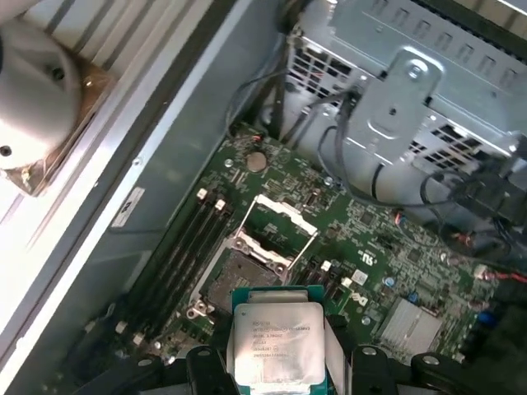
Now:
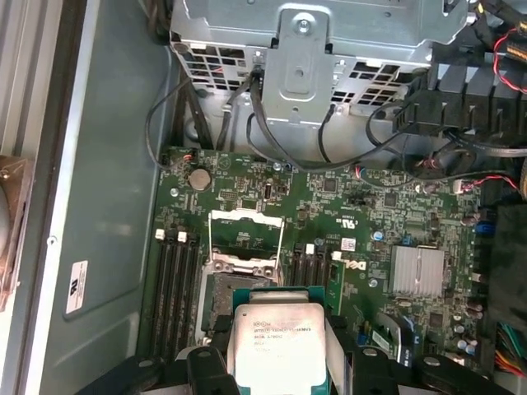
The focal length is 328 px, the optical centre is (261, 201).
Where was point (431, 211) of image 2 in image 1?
[445, 281]
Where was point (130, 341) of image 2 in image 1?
[134, 273]
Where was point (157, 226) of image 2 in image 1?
[202, 186]
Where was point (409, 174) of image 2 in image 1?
[442, 240]
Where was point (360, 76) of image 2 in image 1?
[440, 137]
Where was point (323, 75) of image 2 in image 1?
[412, 122]
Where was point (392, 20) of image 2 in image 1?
[495, 101]
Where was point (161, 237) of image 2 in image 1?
[202, 197]
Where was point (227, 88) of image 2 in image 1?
[315, 93]
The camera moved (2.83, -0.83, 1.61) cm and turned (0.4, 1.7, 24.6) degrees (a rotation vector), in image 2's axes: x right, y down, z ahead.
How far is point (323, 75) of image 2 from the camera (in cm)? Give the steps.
In image 1: (412, 122)
Lens distortion: small
Without the rotation = (412, 122) rotated by (-0.4, -1.7, -24.6) degrees = (355, 72)
Disparity in x = 355 - 323 = 32 px
Pixels from centre = 355 - 261 = 94 px
Depth = (focal length * move right - pixels from centre * move ahead) / disparity = (328 * 2.83 - 94 * 1.61) / 32 = (928.24 - 151.34) / 32 = 776.9 / 32 = 24.3 cm
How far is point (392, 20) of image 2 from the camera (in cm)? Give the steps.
In image 1: (495, 101)
Lens distortion: small
Without the rotation = (495, 101) rotated by (-0.4, -1.7, -24.6) degrees = (420, 21)
Disparity in x = 420 - 392 = 28 px
Pixels from centre = 420 - 261 = 159 px
Depth = (focal length * move right - pixels from centre * move ahead) / disparity = (328 * 2.83 - 159 * 1.61) / 28 = (928.24 - 255.99) / 28 = 672.25 / 28 = 24.0 cm
